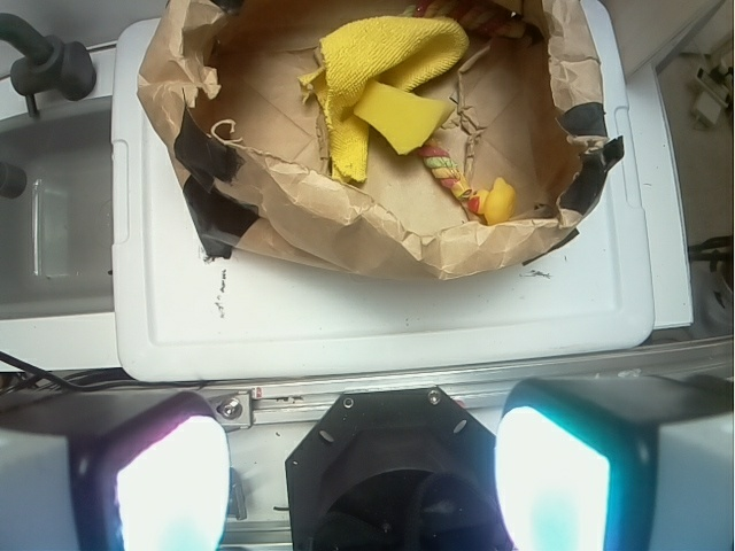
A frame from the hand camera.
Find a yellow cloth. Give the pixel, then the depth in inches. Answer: (385,59), 9.4 inches
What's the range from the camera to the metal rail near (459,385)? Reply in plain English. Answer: It's roughly 11.2 inches from the lens.
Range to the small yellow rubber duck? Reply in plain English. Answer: Somewhere near 10.3 inches.
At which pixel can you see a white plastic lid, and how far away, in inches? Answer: (346,323), 11.3 inches
